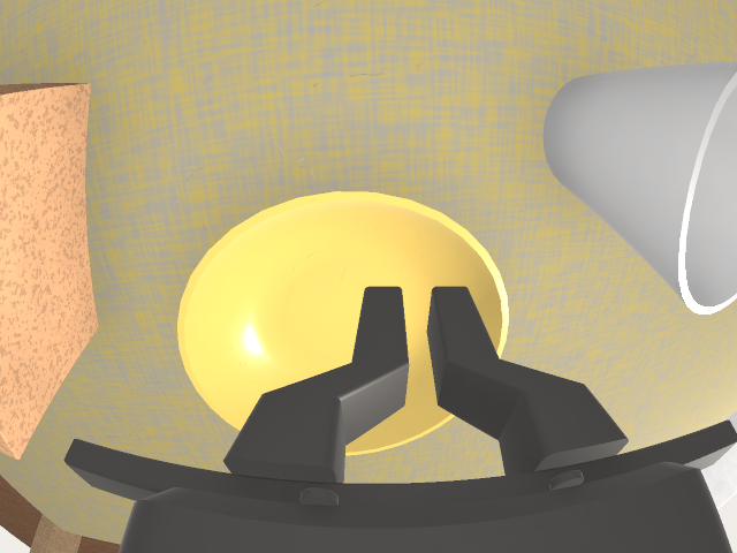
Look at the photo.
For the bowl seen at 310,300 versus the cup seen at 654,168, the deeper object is the bowl.
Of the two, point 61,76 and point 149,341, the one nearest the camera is point 61,76.
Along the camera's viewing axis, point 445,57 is 12.3 centimetres out.
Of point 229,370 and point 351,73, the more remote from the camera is point 229,370.
